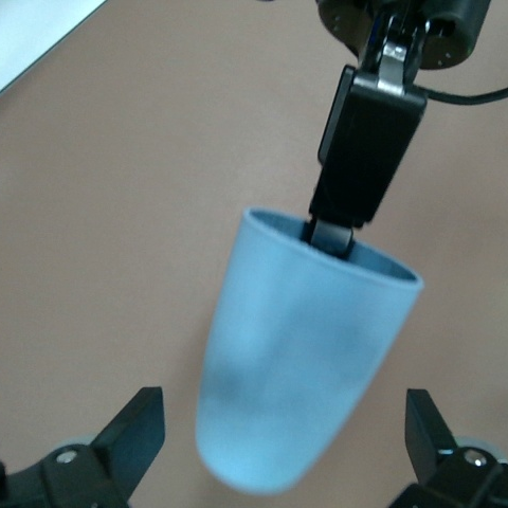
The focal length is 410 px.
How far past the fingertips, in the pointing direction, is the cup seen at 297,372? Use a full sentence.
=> Along where the gripper points, the separation between its tips and the cup seen at 297,372 is 87 millimeters.
